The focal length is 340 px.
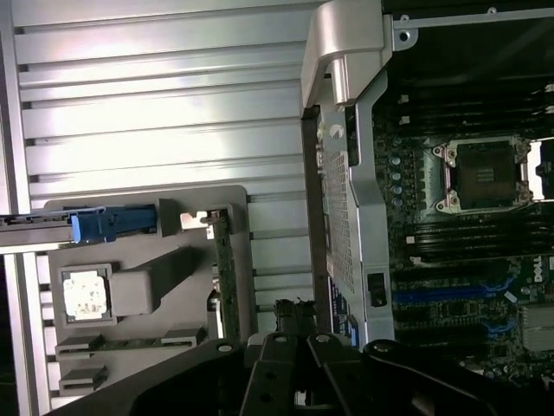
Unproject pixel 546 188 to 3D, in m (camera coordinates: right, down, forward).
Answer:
(0.273, -0.024, 0.340)

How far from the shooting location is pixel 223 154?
36.7cm

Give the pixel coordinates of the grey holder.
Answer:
(148, 261)

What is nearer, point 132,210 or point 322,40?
point 322,40

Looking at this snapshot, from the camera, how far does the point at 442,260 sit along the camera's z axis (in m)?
0.328

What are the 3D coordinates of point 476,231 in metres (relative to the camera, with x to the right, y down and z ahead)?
(0.203, 0.020, 0.343)

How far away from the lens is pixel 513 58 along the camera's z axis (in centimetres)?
28.4

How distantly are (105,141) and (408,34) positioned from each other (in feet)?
1.036

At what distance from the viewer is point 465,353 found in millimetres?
348

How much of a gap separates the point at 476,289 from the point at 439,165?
0.132 m

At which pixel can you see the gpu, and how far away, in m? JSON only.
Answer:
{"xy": [227, 277], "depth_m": 0.308}

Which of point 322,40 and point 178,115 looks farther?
point 178,115

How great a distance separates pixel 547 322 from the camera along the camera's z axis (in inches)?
13.47

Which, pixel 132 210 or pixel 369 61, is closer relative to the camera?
pixel 369 61

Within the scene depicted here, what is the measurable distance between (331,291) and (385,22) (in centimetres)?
24.8

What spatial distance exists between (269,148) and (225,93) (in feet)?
0.249

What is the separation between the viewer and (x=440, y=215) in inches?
13.54

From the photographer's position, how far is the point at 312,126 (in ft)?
1.132

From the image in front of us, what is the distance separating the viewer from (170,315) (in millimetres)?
369
